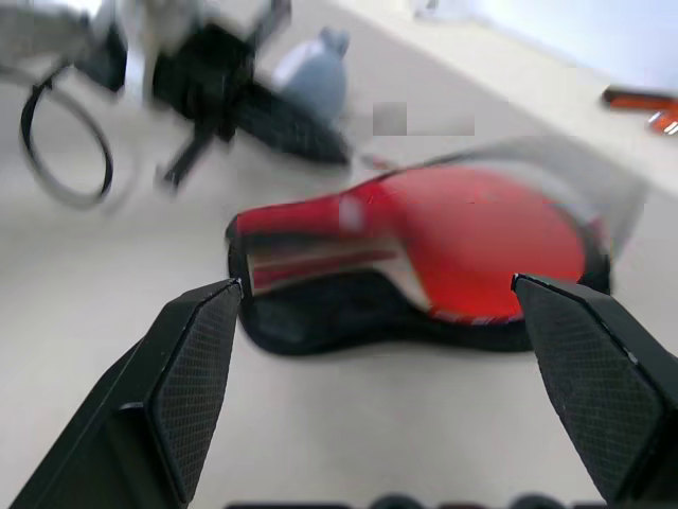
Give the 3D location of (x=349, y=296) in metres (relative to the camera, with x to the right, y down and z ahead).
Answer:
(0.009, 0.025, 0.253)

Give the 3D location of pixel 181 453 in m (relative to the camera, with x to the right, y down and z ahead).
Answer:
(-0.025, 0.032, 0.067)

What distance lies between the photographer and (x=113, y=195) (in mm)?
284

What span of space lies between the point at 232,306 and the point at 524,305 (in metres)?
0.071

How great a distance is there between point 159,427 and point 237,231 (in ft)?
0.706

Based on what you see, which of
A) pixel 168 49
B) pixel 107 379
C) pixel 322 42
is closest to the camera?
pixel 107 379

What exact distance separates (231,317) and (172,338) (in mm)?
28

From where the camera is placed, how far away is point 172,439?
0.211 ft

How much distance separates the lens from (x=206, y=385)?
0.078m

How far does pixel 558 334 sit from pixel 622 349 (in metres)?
0.019

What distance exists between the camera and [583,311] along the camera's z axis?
0.076 meters

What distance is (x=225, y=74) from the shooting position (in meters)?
0.233

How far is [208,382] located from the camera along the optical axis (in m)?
0.079

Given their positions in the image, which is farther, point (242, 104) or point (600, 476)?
point (242, 104)

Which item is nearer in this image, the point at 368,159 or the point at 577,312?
the point at 577,312

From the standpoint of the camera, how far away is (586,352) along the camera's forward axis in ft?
0.247

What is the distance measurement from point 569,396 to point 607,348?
1.7 centimetres

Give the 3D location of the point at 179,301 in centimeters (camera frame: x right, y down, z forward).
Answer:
(-3.0, 0.9, 8.1)

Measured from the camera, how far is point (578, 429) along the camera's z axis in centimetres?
7.8

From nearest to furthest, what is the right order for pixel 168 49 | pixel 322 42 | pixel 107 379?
pixel 107 379 → pixel 168 49 → pixel 322 42

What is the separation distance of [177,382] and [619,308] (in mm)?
78

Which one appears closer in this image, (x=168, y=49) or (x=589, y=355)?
(x=589, y=355)

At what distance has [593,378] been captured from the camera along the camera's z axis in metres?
0.073
